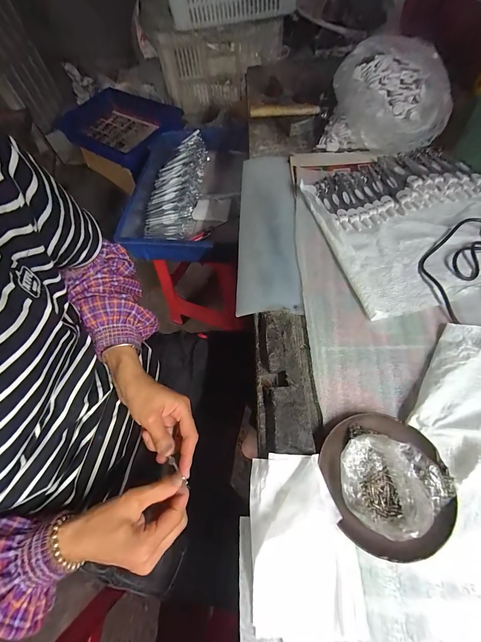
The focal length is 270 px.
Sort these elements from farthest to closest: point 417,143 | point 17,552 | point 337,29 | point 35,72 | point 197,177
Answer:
point 35,72
point 337,29
point 197,177
point 417,143
point 17,552

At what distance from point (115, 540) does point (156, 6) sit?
1.40 metres

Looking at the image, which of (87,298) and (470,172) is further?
(470,172)

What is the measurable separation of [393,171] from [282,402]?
0.43 m

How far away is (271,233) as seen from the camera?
0.46 meters

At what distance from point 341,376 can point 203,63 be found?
122.5 cm

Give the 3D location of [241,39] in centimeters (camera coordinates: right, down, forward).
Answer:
(0.5, -97.6, 94.1)

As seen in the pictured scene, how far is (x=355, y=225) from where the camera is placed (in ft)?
1.40

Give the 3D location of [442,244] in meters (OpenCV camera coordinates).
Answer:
(0.294, -0.111, 0.395)

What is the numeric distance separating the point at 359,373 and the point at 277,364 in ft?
0.33

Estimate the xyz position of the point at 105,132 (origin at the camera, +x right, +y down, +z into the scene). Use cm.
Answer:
(-51.7, -72.0, 104.1)

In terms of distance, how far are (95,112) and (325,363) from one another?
1478mm

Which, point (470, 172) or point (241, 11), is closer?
point (470, 172)

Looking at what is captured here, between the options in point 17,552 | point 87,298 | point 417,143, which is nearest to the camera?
point 17,552

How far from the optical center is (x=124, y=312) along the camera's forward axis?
0.36 meters

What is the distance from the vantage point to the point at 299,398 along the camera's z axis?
0.981 feet

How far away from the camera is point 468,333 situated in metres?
0.33

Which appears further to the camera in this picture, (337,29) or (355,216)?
(337,29)

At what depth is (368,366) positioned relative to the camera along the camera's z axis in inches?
12.79

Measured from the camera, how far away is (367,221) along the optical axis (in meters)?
0.43

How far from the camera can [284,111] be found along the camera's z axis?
1.745 feet

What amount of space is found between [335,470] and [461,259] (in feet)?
1.10

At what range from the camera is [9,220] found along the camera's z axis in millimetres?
211
